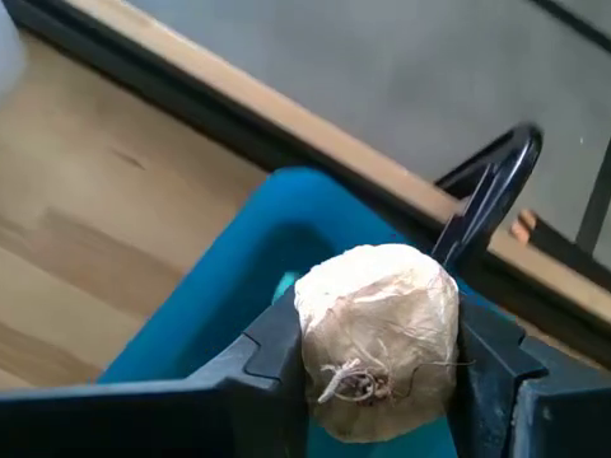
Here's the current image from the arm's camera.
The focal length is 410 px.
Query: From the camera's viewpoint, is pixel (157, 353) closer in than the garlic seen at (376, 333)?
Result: Nope.
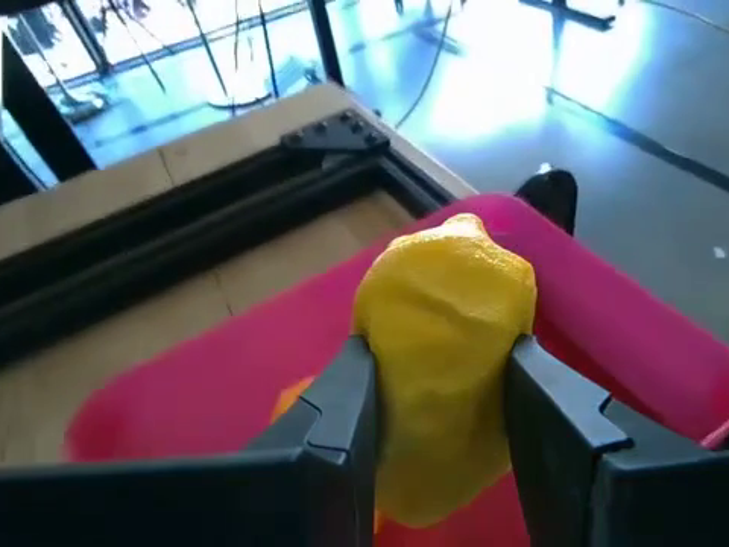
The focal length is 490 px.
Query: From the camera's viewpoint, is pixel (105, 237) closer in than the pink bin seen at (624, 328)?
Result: Nope.
